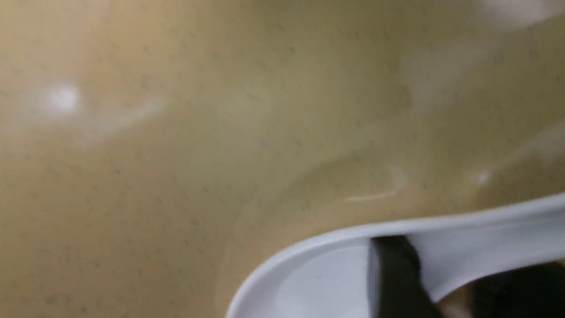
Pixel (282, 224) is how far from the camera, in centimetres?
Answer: 13.1
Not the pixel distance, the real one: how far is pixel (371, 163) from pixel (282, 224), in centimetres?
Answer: 3.4
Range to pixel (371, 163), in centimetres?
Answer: 12.3
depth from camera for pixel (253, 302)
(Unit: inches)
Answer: 5.2
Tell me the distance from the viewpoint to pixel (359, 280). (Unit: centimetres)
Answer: 12.8
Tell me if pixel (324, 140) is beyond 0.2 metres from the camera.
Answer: No.
